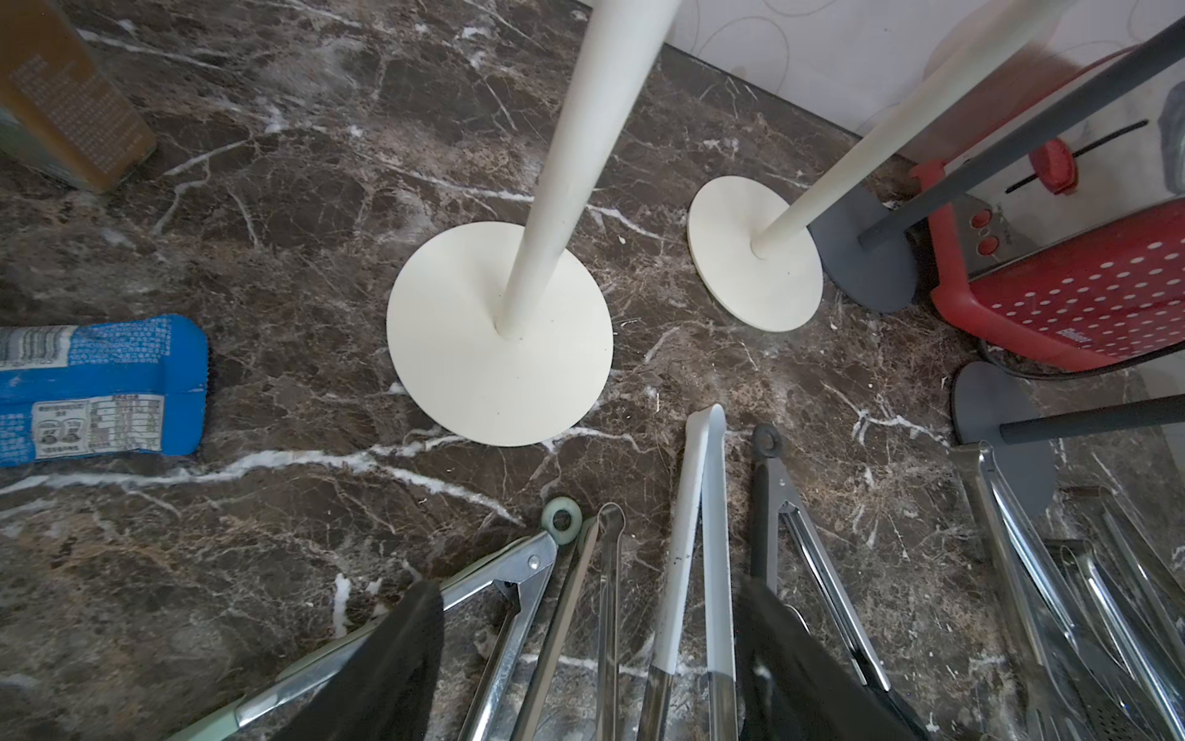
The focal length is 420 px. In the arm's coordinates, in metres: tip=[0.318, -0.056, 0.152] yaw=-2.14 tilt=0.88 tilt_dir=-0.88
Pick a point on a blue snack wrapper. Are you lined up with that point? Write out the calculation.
Blue snack wrapper: at (100, 387)
Spot straight below the gripper: (499, 566)
Offset right in the image: about -0.174 m
Offset up in the image: about 0.070 m
Image right, in the arm's axes = (cos(yaw), sin(yaw)) = (cos(-2.14), sin(-2.14)) = (-0.539, -0.842)
Image up, in the arm's axes = (-sin(yaw), cos(yaw)) = (0.842, -0.539)
Move = offset right * image right + offset up * image up = -0.174 * (-0.539, -0.842) + 0.070 * (0.842, -0.539) = (0.153, 0.109) m
Target = tip + move = (0.318, -0.056) + (0.153, 0.109) = (0.471, 0.053) m
Length of the move = sqrt(0.153^2 + 0.109^2) = 0.188 m
Lined up (within 0.02 m)? 0.188 >= 0.02, so no
